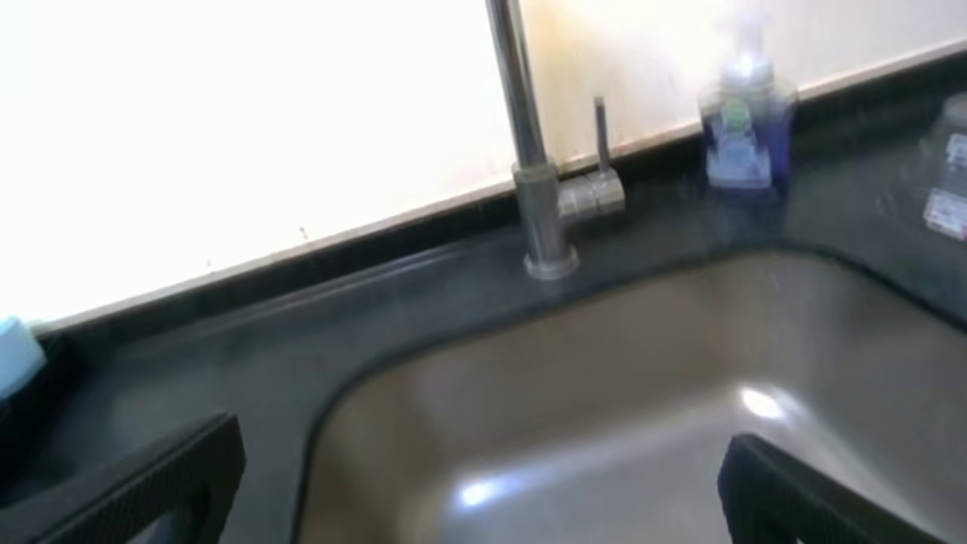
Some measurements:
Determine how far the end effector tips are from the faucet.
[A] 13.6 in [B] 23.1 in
A
